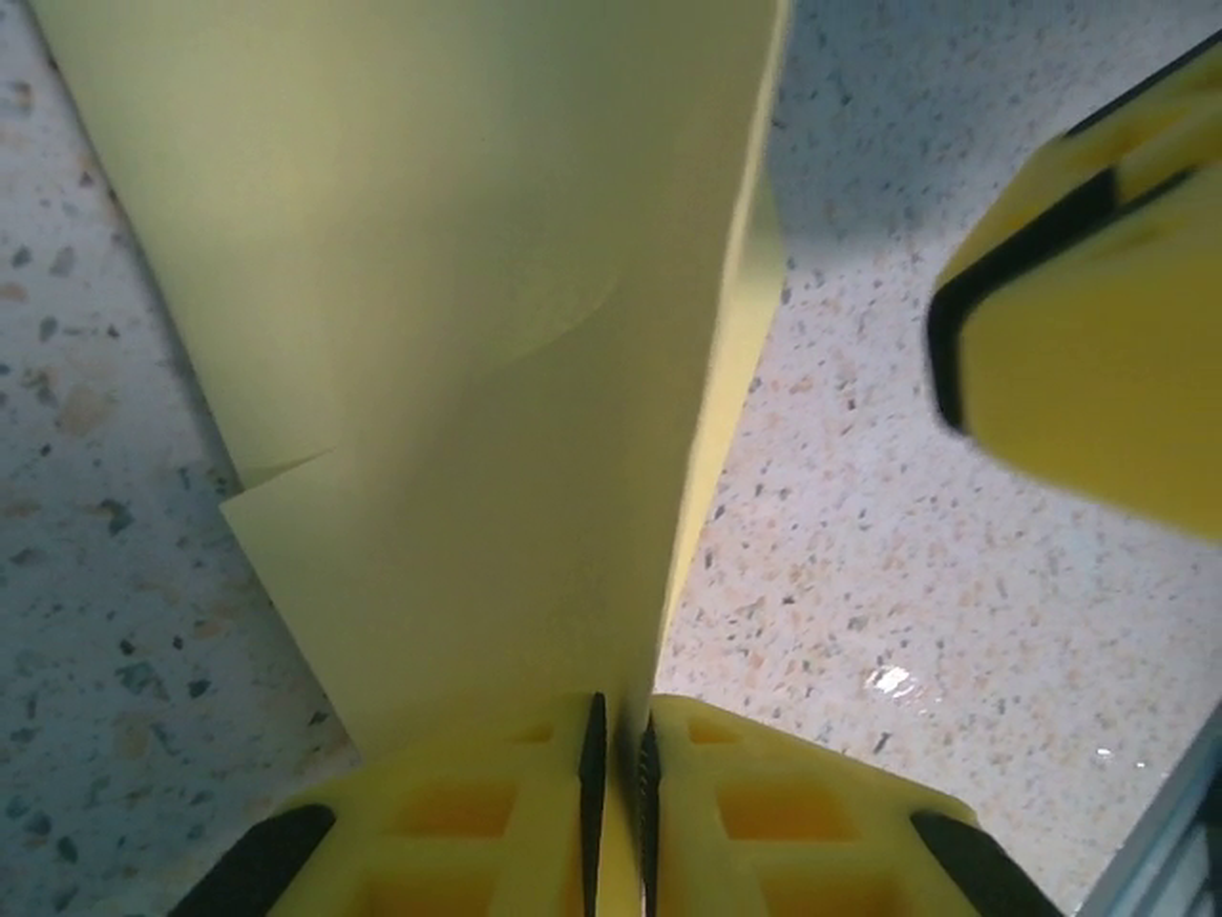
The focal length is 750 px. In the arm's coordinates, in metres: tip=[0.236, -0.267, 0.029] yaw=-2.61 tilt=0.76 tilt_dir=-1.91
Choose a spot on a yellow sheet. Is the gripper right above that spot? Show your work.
Yellow sheet: pixel (443, 230)
Going straight down, the gripper lands at: (621, 730)
Gap right in the image ≈ -0.015 m
Gap up in the image ≈ 0.065 m
Image right, in the arm's axes = (cos(yaw), sin(yaw)) = (cos(-2.61), sin(-2.61)) = (-0.862, -0.507)
Image up, in the arm's axes = (-sin(yaw), cos(yaw)) = (0.507, -0.862)
Move = gap right × image right + gap up × image up = -0.015 × (-0.862, -0.507) + 0.065 × (0.507, -0.862) = (0.046, -0.048) m
New position = tip + move = (0.236, -0.267) + (0.046, -0.048) = (0.282, -0.315) m
Length of the move = √(0.046² + (-0.048)²) = 0.066 m
Lined up (within 0.02 m)? 0.066 ≥ 0.02, so no
